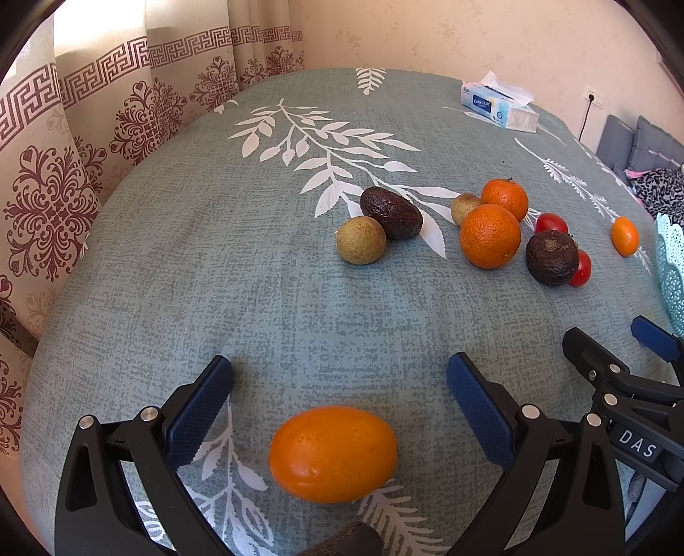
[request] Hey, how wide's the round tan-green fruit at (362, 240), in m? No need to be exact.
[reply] 0.03 meters
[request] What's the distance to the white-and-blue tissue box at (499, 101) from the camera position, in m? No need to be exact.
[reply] 0.29 meters
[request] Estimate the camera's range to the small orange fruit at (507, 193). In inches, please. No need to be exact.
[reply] 6 inches
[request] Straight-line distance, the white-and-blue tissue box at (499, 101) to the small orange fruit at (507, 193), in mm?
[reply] 297 millimeters
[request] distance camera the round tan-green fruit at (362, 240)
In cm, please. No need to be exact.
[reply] 13 centimeters
